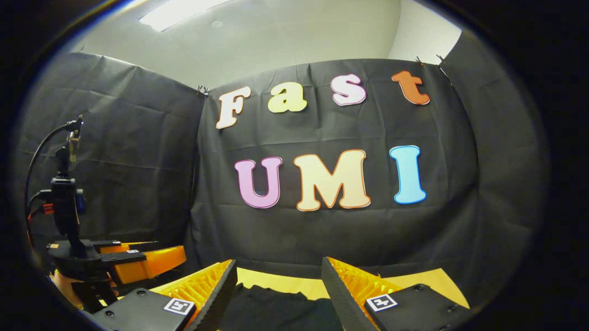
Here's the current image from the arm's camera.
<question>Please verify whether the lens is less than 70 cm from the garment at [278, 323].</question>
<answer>yes</answer>
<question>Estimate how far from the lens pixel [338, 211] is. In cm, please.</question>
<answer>Approximately 79.3 cm.</answer>
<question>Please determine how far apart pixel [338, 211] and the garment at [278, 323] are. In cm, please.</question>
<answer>Around 59.1 cm.</answer>
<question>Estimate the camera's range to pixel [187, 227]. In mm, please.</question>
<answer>Roughly 979 mm from the viewpoint.</answer>
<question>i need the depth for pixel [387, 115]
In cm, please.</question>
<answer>Close to 82.3 cm.</answer>
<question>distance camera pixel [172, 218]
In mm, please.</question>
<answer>The camera is 887 mm from pixel [172, 218].</answer>
